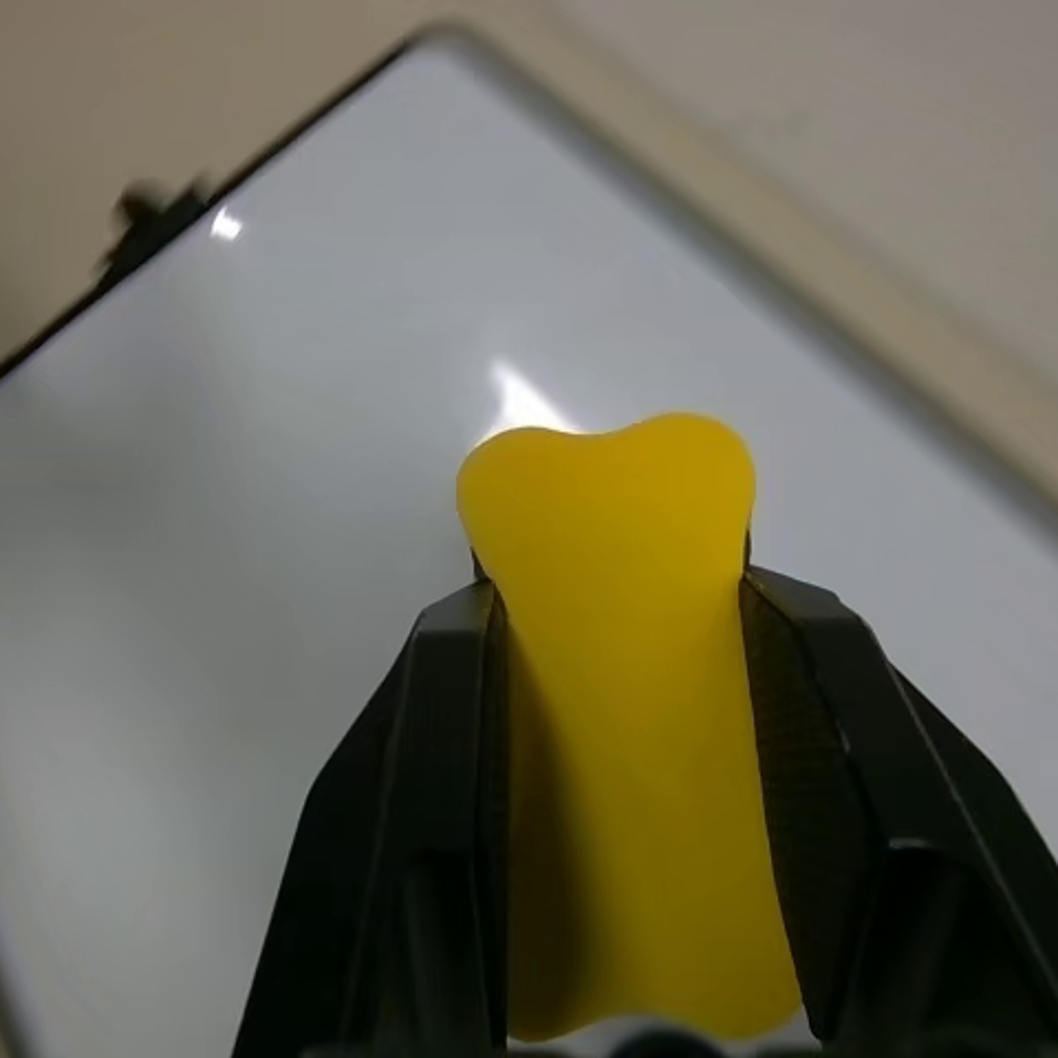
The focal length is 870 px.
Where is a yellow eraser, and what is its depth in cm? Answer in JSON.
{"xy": [605, 534], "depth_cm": 9.9}
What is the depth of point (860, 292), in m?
0.17
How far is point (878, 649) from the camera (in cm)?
7.7
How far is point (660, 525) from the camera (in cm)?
10.0
